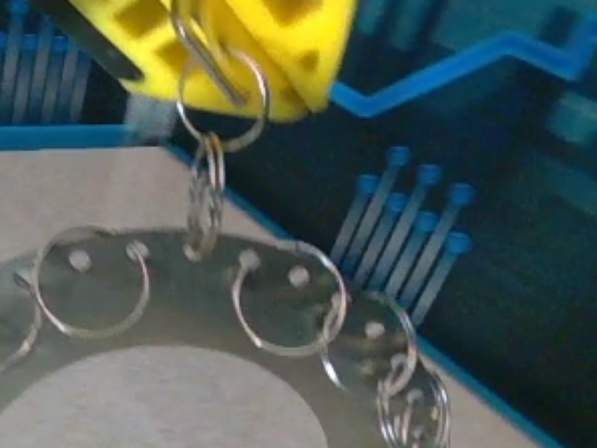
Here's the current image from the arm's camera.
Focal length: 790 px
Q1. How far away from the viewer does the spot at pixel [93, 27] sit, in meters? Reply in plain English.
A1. Along the camera's viewing axis, the spot at pixel [93, 27] is 0.149 m out.

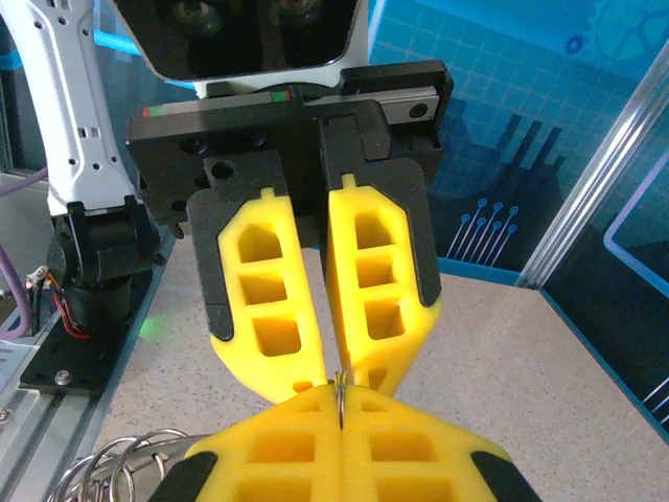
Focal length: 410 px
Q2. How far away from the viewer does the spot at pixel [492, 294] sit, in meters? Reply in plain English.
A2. Along the camera's viewing axis, the spot at pixel [492, 294] is 0.774 m out.

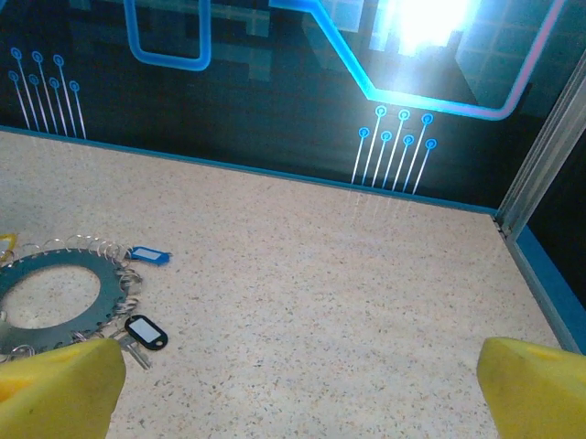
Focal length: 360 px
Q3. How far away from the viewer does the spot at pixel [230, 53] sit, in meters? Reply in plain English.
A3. Along the camera's viewing axis, the spot at pixel [230, 53] is 0.546 m out.

